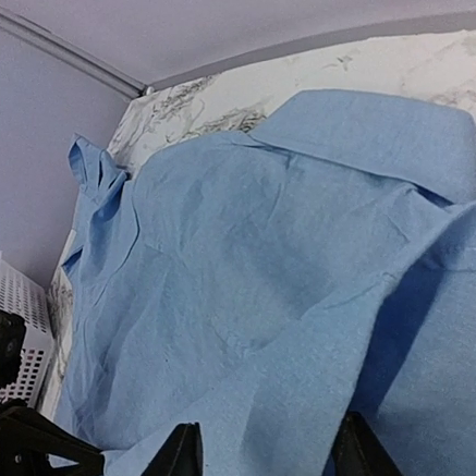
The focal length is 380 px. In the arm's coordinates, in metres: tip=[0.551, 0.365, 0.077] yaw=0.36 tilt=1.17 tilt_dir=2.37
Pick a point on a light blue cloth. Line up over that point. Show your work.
Light blue cloth: at (300, 269)
Going straight down, the gripper lands at: (288, 439)
Gap right in the picture ≈ -0.012 m, after correcting for the viewing angle (in raw pixels, the point is right of the landing spot)
Gap up in the picture ≈ 0.071 m
Picture right, in the arm's axes = (cos(yaw), sin(yaw)) = (cos(0.36), sin(0.36)) = (0.936, 0.352)
Picture up, in the arm's axes = (-sin(yaw), cos(yaw)) = (-0.352, 0.936)
Move = gap right * picture right + gap up * picture up = -0.012 * (0.936, 0.352) + 0.071 * (-0.352, 0.936) = (-0.036, 0.062) m
Goal = tip + move = (0.551, 0.365) + (-0.036, 0.062) = (0.515, 0.427) m
Length of the move = sqrt((-0.036)^2 + 0.062^2) = 0.072 m
Lined up before the move (within 0.02 m)? 0.072 >= 0.02, so no
